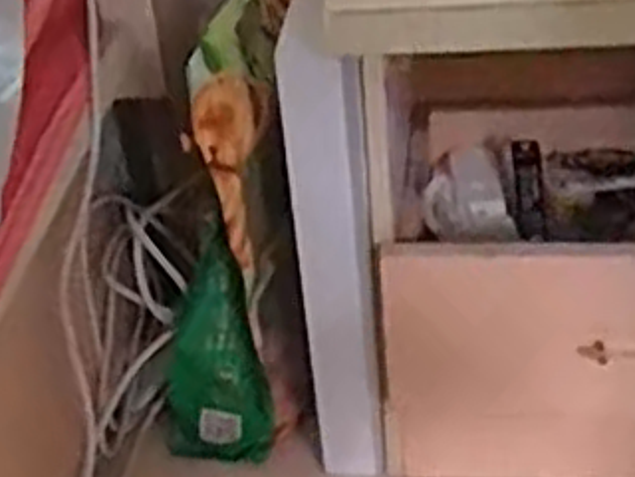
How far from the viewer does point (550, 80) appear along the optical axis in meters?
1.035

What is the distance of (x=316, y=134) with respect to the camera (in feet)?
2.655

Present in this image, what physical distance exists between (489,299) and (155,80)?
1.185 ft

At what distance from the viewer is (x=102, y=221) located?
1.020 meters

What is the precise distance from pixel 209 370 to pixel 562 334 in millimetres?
304

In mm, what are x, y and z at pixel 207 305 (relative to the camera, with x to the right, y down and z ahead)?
(-93, 56, 973)

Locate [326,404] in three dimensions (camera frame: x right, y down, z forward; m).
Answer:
(0.007, 0.138, 0.973)

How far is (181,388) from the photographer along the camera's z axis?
1016 mm

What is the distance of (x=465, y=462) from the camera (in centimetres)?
100.3

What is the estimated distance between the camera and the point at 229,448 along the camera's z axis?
104.5 cm

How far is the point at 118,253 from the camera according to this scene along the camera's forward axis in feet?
3.414

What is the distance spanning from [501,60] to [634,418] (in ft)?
1.027

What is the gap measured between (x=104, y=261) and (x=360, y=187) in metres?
0.290

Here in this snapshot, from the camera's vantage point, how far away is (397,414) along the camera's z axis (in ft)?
3.157

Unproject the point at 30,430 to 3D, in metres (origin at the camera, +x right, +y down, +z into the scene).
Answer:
(-0.221, 0.147, 0.884)

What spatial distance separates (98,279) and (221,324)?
14.0 centimetres

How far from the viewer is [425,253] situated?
0.860 metres
